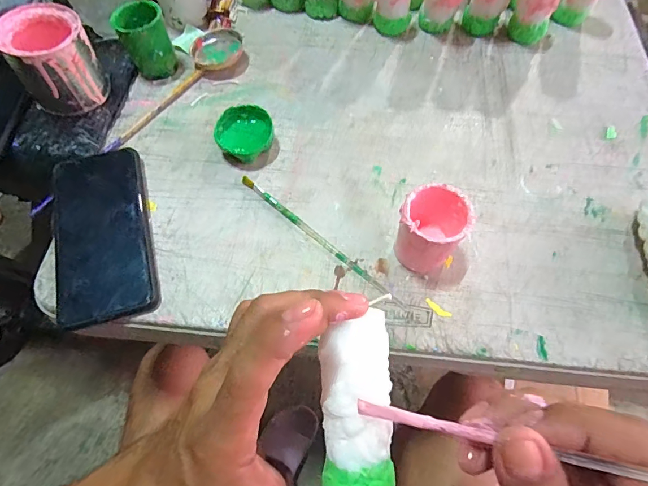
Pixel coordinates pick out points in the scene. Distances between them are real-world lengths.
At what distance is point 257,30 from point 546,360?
0.463m

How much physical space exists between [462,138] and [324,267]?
0.201m

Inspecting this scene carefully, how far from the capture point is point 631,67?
46.9 cm

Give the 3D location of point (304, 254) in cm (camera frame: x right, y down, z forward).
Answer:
(-1.7, 1.0, 35.2)

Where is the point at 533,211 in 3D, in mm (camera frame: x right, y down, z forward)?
(192, -29, 373)

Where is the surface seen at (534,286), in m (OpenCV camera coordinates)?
(0.177, 0.036, 0.341)

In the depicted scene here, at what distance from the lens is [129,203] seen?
0.357m

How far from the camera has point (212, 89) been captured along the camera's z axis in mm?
443

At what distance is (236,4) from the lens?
505 mm

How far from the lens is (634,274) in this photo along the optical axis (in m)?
0.347

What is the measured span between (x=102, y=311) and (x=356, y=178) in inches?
9.65

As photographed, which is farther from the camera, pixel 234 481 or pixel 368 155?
pixel 368 155

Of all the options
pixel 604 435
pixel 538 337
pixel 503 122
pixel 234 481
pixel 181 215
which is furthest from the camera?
pixel 503 122

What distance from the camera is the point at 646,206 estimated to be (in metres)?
0.351

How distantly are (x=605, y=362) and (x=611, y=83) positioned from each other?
1.053 ft

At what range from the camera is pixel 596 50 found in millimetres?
482

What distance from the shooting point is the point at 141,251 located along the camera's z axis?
1.111 feet

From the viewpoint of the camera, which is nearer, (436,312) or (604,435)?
(604,435)

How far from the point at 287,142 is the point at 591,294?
0.304 metres

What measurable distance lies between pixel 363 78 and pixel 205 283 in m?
0.285

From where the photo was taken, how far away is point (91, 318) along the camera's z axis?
12.42 inches

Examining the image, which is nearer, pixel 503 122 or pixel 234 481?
pixel 234 481

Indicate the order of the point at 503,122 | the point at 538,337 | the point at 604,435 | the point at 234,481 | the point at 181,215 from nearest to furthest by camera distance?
the point at 604,435 < the point at 234,481 < the point at 538,337 < the point at 181,215 < the point at 503,122
